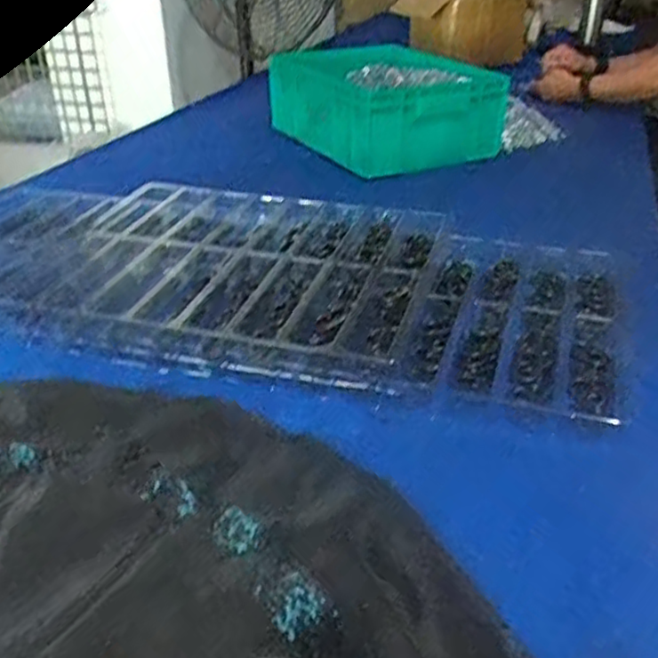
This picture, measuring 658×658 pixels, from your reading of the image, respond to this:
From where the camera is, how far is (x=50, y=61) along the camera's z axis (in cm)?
204.9

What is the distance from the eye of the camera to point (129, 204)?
3.209 ft

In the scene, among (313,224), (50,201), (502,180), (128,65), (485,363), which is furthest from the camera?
(128,65)

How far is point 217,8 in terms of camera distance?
5.681ft

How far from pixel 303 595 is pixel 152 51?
6.074ft

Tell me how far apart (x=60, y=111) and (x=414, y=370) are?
1838 mm

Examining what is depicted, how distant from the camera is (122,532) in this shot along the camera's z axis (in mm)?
506

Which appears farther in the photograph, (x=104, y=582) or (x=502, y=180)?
(x=502, y=180)

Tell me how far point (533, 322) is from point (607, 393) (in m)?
0.12

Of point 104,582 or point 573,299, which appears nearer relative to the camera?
point 104,582

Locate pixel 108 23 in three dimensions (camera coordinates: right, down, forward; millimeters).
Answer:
(-615, -850, 1949)

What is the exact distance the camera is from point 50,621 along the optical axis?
1.505ft

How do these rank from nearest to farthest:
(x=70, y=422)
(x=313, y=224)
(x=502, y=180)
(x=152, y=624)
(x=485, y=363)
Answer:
(x=152, y=624)
(x=70, y=422)
(x=485, y=363)
(x=313, y=224)
(x=502, y=180)

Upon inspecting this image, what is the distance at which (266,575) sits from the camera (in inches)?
18.48

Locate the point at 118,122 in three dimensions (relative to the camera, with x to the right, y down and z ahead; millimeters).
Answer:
(-630, -619, 2096)

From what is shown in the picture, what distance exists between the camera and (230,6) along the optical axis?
1.72 m

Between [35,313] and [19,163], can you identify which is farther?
[19,163]

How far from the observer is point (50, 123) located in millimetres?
2154

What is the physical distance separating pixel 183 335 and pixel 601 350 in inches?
16.01

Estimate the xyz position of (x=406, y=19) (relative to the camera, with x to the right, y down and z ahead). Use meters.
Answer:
(0.201, -0.802, 1.811)

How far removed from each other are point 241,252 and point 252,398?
0.568 feet

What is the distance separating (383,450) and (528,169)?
2.725ft

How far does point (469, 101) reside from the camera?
118.3cm
